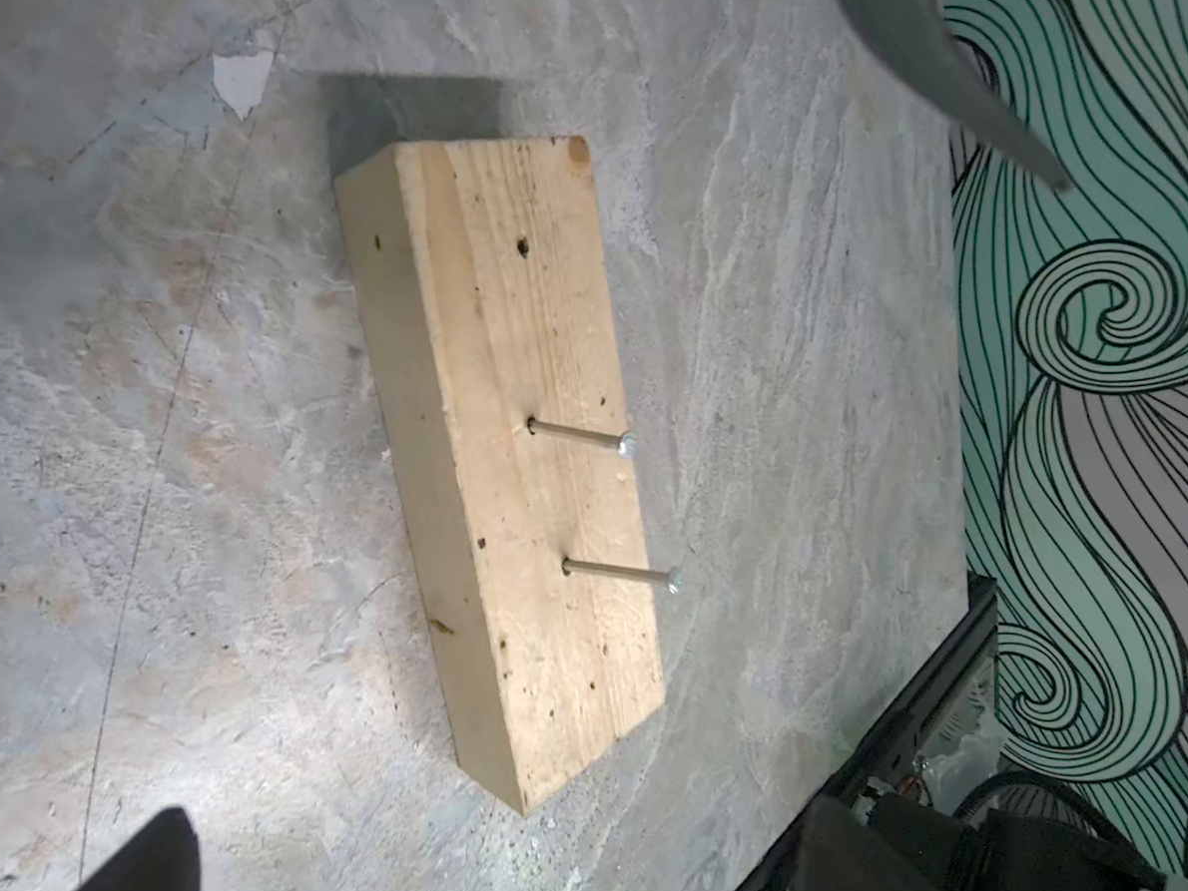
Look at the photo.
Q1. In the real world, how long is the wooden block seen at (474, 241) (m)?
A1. 0.198 m.

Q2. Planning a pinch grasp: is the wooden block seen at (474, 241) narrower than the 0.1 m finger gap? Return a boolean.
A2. True

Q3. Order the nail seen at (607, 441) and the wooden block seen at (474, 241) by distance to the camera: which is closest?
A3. The wooden block.

